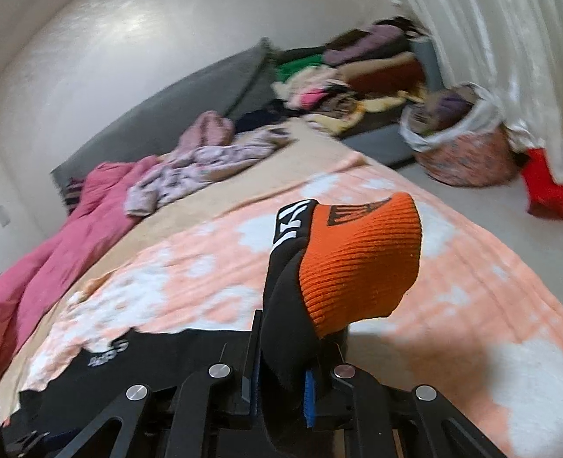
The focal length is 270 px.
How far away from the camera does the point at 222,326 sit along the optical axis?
1.063 feet

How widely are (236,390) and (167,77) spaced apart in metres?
2.413

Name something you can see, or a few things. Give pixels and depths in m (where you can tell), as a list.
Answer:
- white curtain [545, 53]
- floral basket [462, 150]: 0.996 m

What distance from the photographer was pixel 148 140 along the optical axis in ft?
6.057

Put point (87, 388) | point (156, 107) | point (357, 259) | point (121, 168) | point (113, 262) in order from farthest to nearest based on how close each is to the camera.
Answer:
point (156, 107) > point (121, 168) > point (113, 262) > point (87, 388) > point (357, 259)

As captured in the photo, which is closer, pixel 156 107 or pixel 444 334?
pixel 444 334

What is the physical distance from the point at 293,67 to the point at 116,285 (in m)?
1.544

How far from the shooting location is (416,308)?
23.7 cm

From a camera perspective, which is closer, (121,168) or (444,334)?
(444,334)

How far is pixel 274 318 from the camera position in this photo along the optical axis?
0.082 meters

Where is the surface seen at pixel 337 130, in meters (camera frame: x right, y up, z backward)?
(0.312, 0.554, -1.407)

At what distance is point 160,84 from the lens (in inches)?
73.07

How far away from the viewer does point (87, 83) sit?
1691mm

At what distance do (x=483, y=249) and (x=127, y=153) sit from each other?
2.251 metres

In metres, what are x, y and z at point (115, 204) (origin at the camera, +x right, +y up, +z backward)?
(-0.768, 0.128, -1.076)

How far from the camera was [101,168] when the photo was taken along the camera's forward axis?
1605 mm

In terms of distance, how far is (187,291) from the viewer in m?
0.429

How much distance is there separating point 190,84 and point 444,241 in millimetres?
2103
